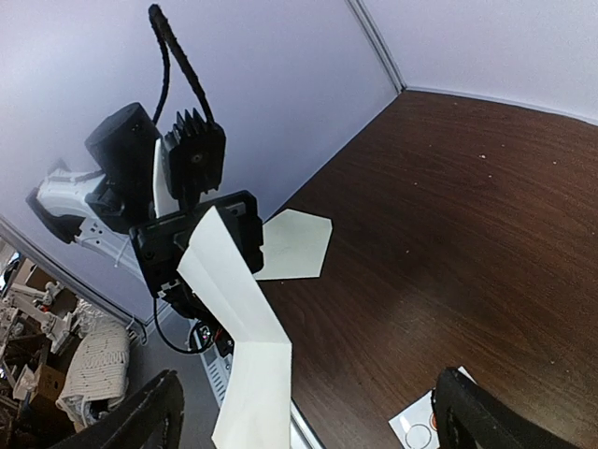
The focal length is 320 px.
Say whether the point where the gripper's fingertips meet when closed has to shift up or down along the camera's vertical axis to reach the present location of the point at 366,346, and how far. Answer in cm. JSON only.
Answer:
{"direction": "down", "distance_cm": 12.2}

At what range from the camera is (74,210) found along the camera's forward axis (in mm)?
355

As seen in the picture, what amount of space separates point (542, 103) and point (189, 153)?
0.678 m

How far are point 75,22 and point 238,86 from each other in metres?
0.406

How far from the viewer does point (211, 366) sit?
552 millimetres

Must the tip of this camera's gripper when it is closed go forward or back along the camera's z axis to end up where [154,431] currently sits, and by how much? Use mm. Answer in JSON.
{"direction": "back", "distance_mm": 20}

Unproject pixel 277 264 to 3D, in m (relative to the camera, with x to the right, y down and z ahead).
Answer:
(-0.054, 0.085, 0.643)

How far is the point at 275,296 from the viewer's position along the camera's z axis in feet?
1.936

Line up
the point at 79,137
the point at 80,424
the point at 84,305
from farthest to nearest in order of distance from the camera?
the point at 84,305 → the point at 80,424 → the point at 79,137

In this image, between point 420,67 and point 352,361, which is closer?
point 352,361

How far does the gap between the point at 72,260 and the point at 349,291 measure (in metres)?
0.638

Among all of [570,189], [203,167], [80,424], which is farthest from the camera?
[80,424]

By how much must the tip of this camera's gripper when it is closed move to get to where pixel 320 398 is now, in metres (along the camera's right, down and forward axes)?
(0.023, 0.197, 0.312)

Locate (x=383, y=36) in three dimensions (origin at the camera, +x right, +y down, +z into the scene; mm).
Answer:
(221, -511, 754)

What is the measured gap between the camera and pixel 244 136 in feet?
2.369

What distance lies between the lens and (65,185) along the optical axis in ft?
1.124

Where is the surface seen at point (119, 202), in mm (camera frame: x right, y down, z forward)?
(-187, -20, 285)

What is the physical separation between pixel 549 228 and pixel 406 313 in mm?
247

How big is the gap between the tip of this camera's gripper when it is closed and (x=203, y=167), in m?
0.141

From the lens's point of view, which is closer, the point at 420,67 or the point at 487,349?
the point at 487,349

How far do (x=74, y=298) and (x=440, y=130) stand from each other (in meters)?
1.437

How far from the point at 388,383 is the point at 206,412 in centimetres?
33.5

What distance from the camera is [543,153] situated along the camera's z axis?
43.6 cm

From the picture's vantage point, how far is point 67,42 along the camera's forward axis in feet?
1.474

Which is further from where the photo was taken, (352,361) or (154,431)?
(352,361)

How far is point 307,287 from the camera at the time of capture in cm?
55.9

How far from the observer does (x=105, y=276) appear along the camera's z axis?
0.673m
